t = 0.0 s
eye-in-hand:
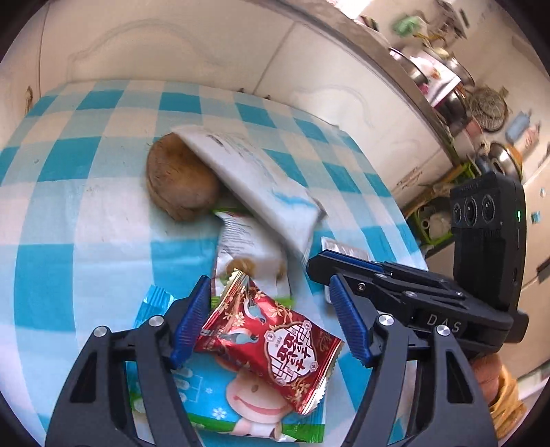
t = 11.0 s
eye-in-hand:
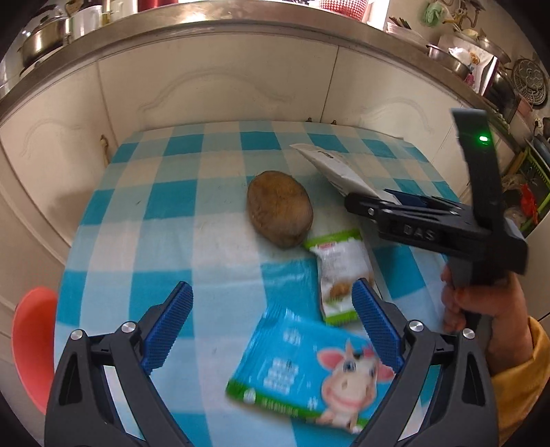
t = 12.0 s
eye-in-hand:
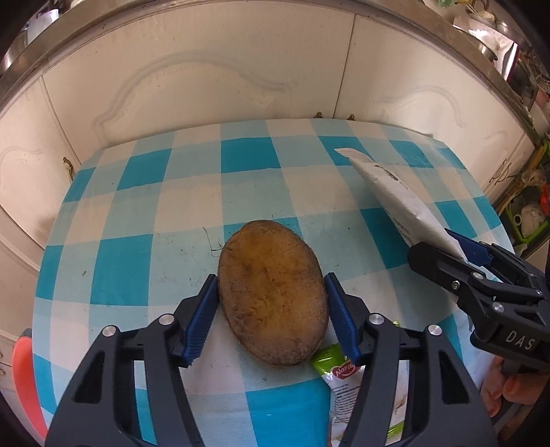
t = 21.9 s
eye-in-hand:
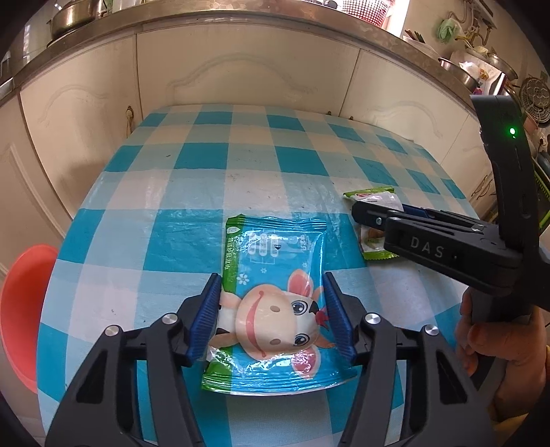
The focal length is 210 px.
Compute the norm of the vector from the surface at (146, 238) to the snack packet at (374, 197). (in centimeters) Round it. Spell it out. nineteen centimetres
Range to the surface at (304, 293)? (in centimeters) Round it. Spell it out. twelve centimetres
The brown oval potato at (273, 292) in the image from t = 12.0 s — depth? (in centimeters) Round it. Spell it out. eleven centimetres
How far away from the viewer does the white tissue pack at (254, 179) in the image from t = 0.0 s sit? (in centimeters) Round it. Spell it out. fourteen centimetres
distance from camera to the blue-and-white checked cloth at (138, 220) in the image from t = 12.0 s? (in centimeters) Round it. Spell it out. fifteen centimetres
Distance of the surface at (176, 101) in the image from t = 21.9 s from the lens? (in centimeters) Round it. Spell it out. thirty-two centimetres
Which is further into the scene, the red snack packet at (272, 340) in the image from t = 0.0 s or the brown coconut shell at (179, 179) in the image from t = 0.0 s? the brown coconut shell
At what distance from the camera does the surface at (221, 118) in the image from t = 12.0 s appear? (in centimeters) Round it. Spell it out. twenty-four centimetres
